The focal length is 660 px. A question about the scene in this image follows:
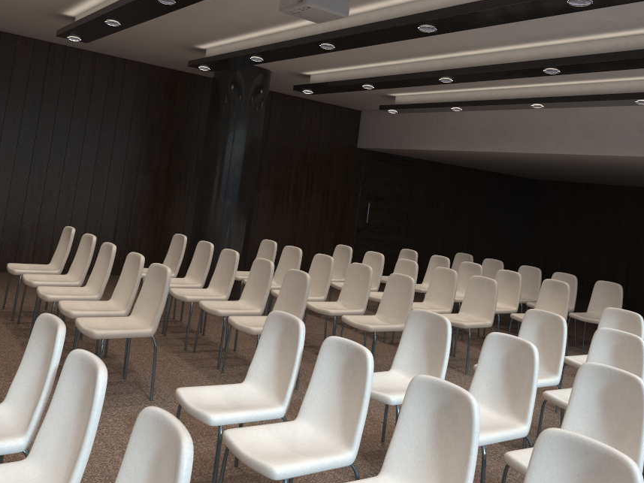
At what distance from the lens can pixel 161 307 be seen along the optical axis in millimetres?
4795

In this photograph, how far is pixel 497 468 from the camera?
14.5 ft

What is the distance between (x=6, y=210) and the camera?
8798 millimetres

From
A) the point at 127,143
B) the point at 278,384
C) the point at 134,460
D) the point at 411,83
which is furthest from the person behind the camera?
the point at 127,143

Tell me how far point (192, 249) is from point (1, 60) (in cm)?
356

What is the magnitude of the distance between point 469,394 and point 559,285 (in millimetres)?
5610

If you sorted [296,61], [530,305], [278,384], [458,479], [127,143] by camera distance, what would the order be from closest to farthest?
[458,479] < [278,384] < [296,61] < [530,305] < [127,143]

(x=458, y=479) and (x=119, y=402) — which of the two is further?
(x=119, y=402)

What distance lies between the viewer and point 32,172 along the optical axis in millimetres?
8892

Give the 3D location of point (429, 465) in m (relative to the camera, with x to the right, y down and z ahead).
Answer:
(0.42, 0.86, 2.75)

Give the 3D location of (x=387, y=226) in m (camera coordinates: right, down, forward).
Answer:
(1.26, -0.30, 12.87)

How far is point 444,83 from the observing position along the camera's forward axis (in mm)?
7051

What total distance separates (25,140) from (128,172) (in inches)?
59.0

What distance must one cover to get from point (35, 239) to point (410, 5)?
21.1ft

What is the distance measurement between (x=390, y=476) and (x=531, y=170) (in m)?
10.5

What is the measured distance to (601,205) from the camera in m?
14.1

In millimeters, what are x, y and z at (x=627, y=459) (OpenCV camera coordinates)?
(935, 654, 2160)

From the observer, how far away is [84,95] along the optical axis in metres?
9.11

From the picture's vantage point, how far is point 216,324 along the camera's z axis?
292 inches

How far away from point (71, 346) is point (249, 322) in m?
1.61

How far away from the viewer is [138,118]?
9628mm

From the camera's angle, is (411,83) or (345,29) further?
(411,83)
